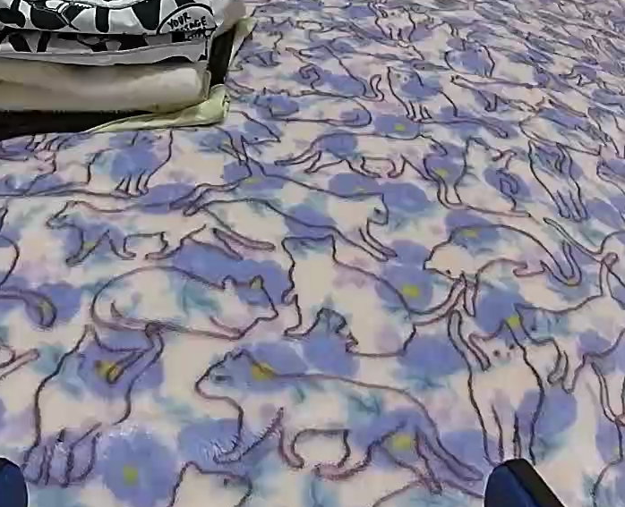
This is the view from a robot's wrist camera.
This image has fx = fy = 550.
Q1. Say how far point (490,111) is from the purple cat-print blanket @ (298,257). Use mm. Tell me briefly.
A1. Close to 323 millimetres.

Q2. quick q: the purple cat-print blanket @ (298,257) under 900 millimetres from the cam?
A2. yep

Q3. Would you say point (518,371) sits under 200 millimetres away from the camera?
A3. nope

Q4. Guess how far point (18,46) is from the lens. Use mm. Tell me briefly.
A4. Approximately 414 millimetres.

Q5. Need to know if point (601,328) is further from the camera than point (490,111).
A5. nope

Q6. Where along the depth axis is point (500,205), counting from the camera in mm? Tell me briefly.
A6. Maybe 462 millimetres.

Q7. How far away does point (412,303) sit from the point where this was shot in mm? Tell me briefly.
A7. Maybe 365 millimetres.

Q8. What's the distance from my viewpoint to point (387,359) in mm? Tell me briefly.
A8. Somewhere near 329 millimetres.

